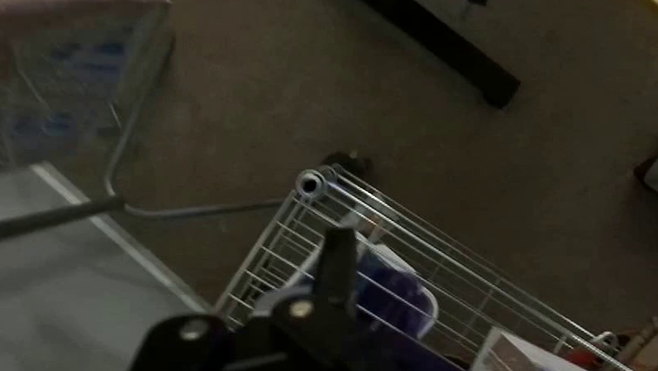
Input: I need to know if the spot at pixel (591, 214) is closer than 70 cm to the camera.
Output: no
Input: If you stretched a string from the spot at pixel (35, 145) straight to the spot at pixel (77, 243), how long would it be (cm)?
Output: roughly 98.2 cm
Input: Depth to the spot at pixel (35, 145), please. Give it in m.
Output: roughly 0.528 m
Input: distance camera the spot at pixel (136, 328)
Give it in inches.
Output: roughly 51.4 in
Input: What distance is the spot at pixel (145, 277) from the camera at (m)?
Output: roughly 1.559 m
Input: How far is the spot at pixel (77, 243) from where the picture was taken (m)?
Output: roughly 1.442 m
